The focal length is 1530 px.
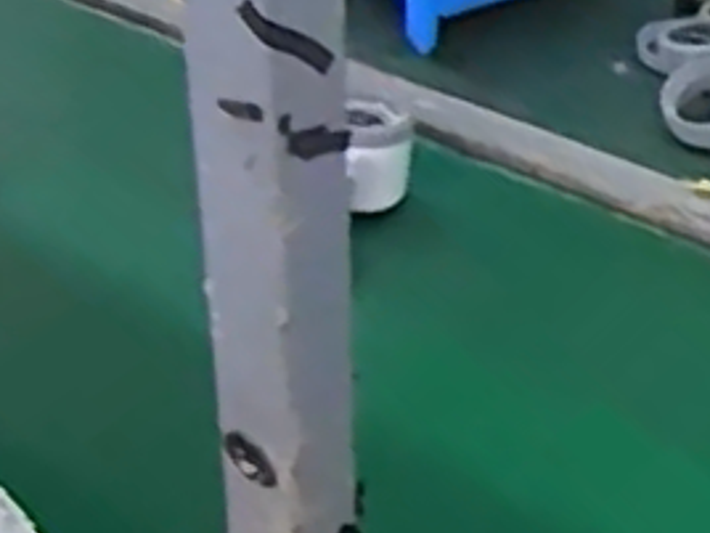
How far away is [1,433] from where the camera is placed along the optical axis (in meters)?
1.260

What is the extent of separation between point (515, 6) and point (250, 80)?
0.695m

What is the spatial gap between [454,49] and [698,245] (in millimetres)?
250

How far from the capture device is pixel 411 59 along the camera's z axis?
104.0 centimetres

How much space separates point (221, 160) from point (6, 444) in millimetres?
924

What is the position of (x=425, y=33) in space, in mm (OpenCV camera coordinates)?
(47, -156, 1028)

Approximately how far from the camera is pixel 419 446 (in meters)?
0.925

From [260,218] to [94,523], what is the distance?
3.383 ft

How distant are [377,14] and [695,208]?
0.308 meters

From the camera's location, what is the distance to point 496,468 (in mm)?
915

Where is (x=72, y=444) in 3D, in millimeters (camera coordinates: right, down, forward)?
(-244, 154, 1311)

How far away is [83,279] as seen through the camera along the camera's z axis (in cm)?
118.6

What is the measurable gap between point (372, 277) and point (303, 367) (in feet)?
1.589

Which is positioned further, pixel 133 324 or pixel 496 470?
pixel 133 324

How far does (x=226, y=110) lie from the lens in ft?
1.263

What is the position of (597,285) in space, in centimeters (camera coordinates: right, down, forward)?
(13.9, 1.1, 89.2)

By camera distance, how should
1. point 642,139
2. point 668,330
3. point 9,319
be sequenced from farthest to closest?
1. point 9,319
2. point 642,139
3. point 668,330

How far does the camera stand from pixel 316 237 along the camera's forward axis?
40.6cm

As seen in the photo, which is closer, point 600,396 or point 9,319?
point 600,396

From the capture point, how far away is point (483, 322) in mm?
906

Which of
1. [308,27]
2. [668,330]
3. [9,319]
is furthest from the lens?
[9,319]

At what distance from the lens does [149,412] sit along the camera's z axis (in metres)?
1.331

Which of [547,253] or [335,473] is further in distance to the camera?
[547,253]
